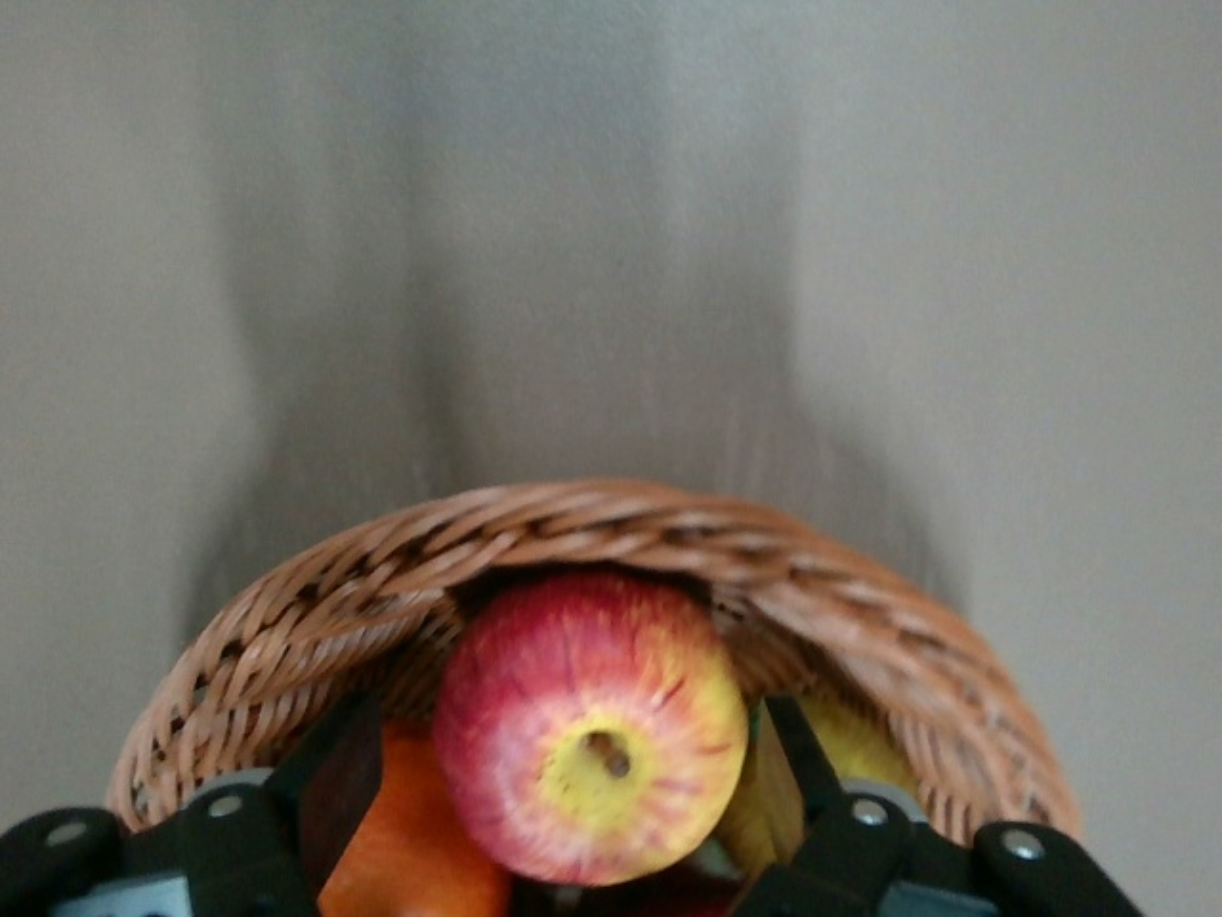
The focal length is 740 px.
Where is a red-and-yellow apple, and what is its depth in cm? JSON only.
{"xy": [589, 723], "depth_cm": 15.2}
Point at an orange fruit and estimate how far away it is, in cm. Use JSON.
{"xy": [392, 862], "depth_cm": 16.4}
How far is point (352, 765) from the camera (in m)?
0.136
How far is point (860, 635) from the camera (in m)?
0.158
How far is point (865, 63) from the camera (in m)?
0.188
